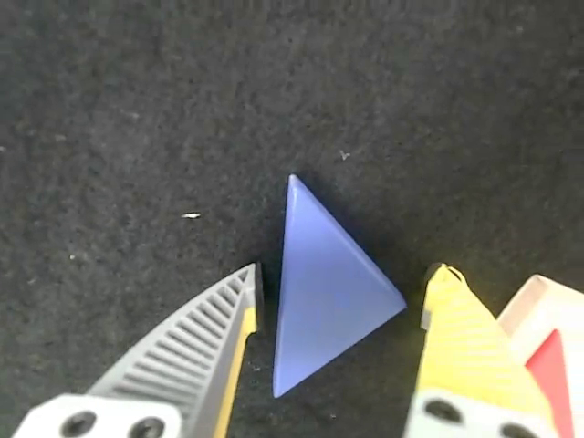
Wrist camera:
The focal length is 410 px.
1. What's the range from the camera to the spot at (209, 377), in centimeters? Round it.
8 cm.
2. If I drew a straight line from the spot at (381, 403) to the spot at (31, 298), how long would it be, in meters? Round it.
0.11 m.
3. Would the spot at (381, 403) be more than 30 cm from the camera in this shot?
No.
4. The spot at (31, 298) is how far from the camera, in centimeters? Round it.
11 cm.
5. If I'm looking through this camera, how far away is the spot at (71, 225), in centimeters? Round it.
11 cm.
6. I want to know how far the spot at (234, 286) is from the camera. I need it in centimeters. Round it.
11 cm.
